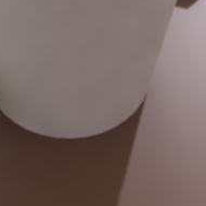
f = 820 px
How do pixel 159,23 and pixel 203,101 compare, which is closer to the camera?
pixel 159,23
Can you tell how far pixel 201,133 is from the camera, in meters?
0.248
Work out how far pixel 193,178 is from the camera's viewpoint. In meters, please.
0.239
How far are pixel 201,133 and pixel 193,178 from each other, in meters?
0.016
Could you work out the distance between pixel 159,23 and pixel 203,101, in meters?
0.050
